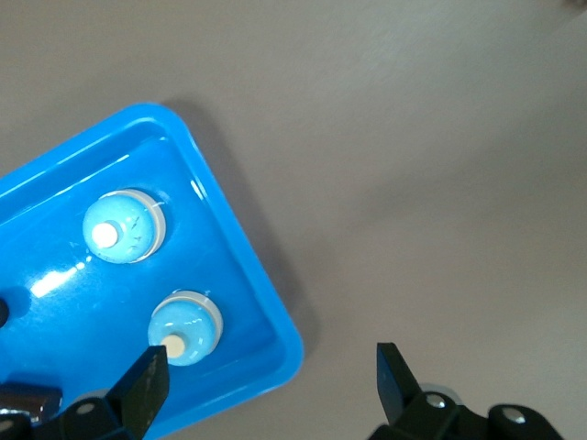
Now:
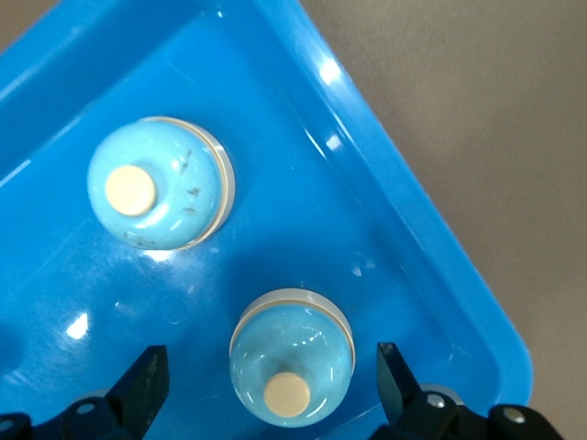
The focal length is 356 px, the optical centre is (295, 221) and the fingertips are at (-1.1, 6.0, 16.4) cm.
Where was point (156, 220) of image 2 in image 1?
[116, 250]
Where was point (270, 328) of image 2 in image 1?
[172, 312]
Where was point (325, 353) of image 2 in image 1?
[198, 329]
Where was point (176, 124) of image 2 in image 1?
[134, 196]
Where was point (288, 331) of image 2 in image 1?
[183, 315]
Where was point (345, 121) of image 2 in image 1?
[215, 209]
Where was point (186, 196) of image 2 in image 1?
[133, 240]
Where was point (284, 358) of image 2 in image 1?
[176, 328]
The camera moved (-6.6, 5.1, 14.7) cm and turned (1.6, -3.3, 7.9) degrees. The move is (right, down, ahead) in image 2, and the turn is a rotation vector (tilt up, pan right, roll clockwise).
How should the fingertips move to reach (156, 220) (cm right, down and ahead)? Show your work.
In image 1: (116, 250)
Lens distortion: small
With the camera's turn undone = (116, 250) rotated by (-1.6, 3.3, -7.9) degrees = (147, 282)
Disparity in y = 282 - 220 = 62 px
Pixels from centre = 282 - 221 = 61 px
Depth = (focal length · move down - pixels from centre · move ahead) / disparity = (356 · 5.1 - 61 · 14.7) / 62 = (1815.6 - 896.7) / 62 = 918.9 / 62 = 14.8 cm
Right of the camera = (x - centre x) · depth / focal length = (156 - 295) · 14.8 / 356 = -5.8 cm
Down from the camera = (y - centre y) · depth / focal length = (220 - 221) · 14.8 / 356 = 0.0 cm
Offset = (right, down, depth) - fingertips = (-5.8, 0.0, 14.8) - (-1.1, 6.0, 16.4) = (-4.7, -6.0, -1.6) cm
Between the fingers? no
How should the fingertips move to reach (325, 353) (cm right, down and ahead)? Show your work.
In image 1: (198, 329)
Lens distortion: small
With the camera's turn undone = (198, 329) rotated by (-1.6, 3.3, -7.9) degrees = (235, 349)
Disparity in x = 235 - 325 = -90 px
Pixels from centre = 235 - 295 = -60 px
Depth = (focal length · move right - pixels from centre · move ahead) / disparity = (356 · (-6.6) - (-60) · 14.7) / (-90) = (-2349.6 - (-882)) / (-90) = -1467.6 / (-90) = 16.3 cm
Right of the camera = (x - centre x) · depth / focal length = (325 - 295) · 16.3 / 356 = 1.4 cm
Down from the camera = (y - centre y) · depth / focal length = (353 - 221) · 16.3 / 356 = 6.0 cm
Offset = (right, down, depth) - fingertips = (1.4, 6.0, 16.3) - (-1.1, 6.0, 16.4) = (2.5, 0.0, -0.1) cm
Between the fingers? maybe
